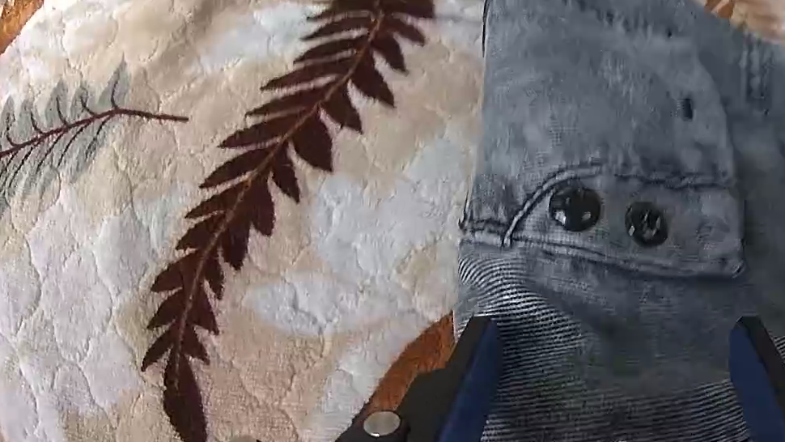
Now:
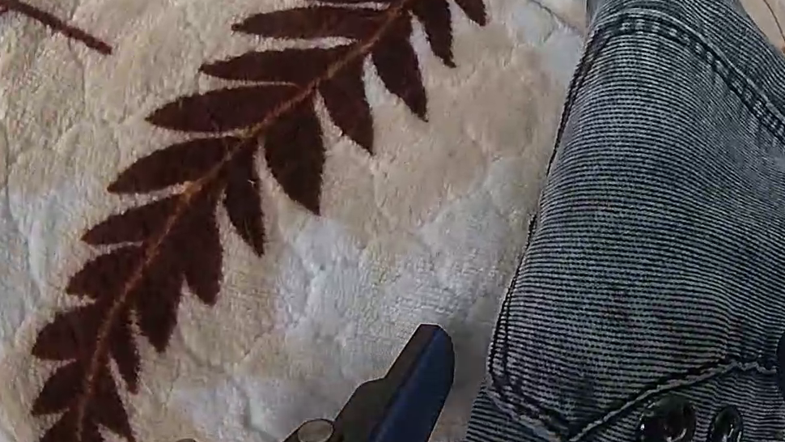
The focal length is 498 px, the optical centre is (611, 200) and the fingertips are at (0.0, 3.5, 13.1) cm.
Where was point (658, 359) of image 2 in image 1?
[551, 159]
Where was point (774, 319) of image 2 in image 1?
[674, 144]
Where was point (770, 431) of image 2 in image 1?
[698, 228]
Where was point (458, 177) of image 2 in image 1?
[425, 134]
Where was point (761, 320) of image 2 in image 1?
[659, 145]
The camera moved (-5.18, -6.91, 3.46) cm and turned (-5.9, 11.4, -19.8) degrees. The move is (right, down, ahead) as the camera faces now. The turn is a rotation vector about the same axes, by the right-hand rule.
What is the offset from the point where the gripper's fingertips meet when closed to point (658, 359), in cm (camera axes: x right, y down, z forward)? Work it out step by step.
Match in image 1: (551, 159)
Lens distortion: small
Corrected for the turn = (551, 159) rotated by (5.9, -11.4, 19.8) degrees = (475, 68)
Parallax in y = 68 - 359 = -291 px
Pixels from centre = 68 - 200 = -132 px
Depth = (focal length * move down - pixels from centre * move ahead) / parallax = (498 * (-6.91) - (-132) * 3.46) / (-291) = (-3441.18 - (-456.72)) / (-291) = -2984.46 / (-291) = 10.3 cm
Right of the camera = (x - centre x) * depth / focal length = (658 - 611) * 10.3 / 498 = 1.0 cm
Down from the camera = (y - centre y) * depth / focal length = (359 - 200) * 10.3 / 498 = 3.3 cm
From the fingertips = (right, down, depth) - fingertips = (1.0, 3.3, 10.3) - (0.0, 3.5, 13.1) = (1.0, -0.2, -2.8) cm
Would closing now pinch that exact spot? maybe
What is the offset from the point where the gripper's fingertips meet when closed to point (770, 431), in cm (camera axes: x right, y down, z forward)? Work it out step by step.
Match in image 1: (698, 228)
Lens distortion: too large to triangulate
Estimated depth: about 11.9 cm
Right of the camera: about 4.3 cm
Down from the camera: about 6.2 cm
From the fingertips = (right, down, depth) - fingertips = (4.3, 6.2, 11.9) - (0.0, 3.5, 13.1) = (4.3, 2.7, -1.2) cm
Would closing now pinch that exact spot? no
